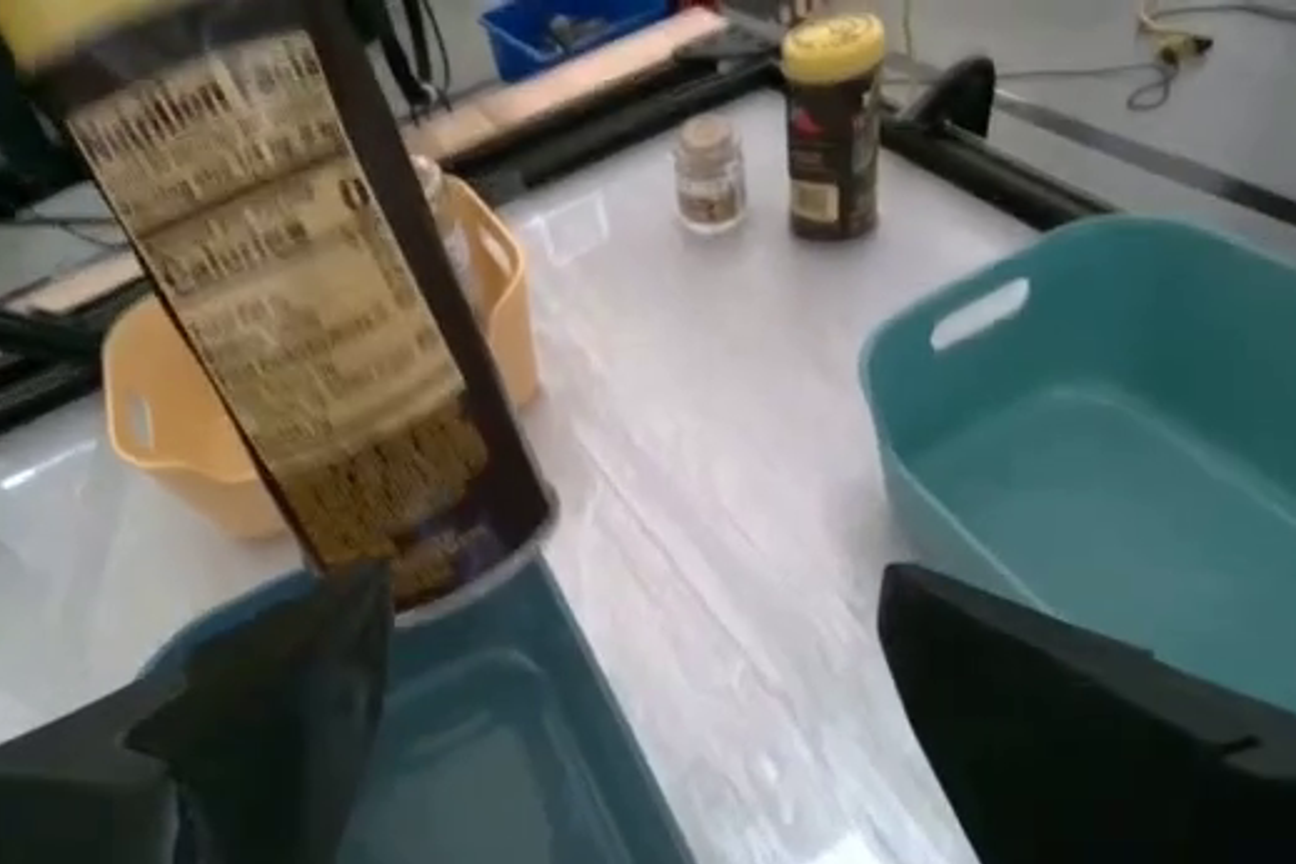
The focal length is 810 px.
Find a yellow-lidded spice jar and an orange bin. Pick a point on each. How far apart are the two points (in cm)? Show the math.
Yellow-lidded spice jar: at (835, 48), depth ≈ 38.5 cm
Orange bin: at (173, 438), depth ≈ 41.8 cm
Offset across the image ≈ 38.1 cm
Depth offset = 41.8 − 38.5 = 3.3 cm
Distance = √(offset across the image² + depth offset²) = √(38.1² + 3.3²) = 38.2 cm
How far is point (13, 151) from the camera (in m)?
0.114
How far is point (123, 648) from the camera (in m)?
0.381
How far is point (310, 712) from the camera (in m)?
0.079
